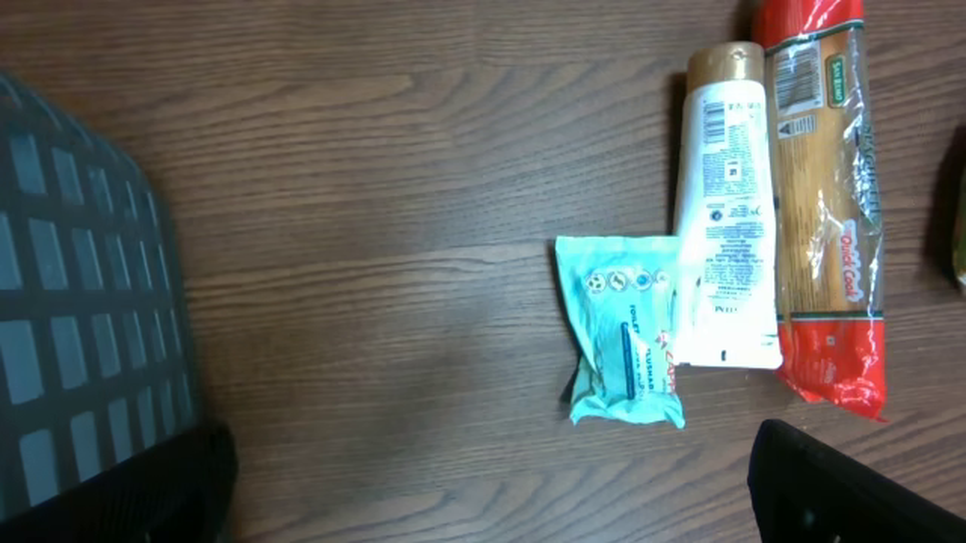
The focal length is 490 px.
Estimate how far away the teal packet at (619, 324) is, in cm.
32.6
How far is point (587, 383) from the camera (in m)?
0.330
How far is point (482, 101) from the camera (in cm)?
34.1
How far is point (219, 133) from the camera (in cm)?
32.2
